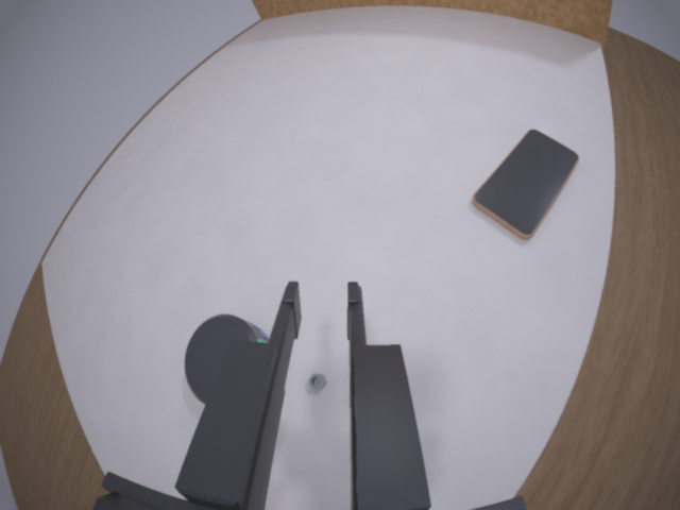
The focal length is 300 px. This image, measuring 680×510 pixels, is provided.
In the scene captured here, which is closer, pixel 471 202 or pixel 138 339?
pixel 471 202

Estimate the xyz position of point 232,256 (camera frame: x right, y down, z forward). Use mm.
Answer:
(-121, 2, 317)

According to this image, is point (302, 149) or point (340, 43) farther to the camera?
point (340, 43)

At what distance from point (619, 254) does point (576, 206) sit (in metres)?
1.245

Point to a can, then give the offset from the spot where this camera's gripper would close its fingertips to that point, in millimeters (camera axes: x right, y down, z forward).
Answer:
(214, 350), offset (-100, 59, 83)

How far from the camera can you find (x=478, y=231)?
9.80 inches

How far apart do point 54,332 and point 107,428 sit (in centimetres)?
30.6

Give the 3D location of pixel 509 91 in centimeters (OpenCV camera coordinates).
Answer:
(23.5, -22.6, 32.0)

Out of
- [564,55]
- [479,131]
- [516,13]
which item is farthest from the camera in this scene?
[516,13]

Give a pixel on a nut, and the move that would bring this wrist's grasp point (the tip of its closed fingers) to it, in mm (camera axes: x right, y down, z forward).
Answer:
(322, 381), offset (-6, 79, 75)

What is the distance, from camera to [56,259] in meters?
0.506

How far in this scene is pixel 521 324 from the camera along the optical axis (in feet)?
0.664

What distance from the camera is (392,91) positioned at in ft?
1.235

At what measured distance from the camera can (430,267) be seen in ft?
0.812

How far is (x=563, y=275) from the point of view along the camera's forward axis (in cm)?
20.6

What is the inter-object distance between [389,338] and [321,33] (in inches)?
27.26

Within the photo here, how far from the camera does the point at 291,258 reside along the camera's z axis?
0.960 ft

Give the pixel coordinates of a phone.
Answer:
(526, 184)

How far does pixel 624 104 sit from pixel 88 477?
463.7 cm

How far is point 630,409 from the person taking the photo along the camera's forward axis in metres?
0.640
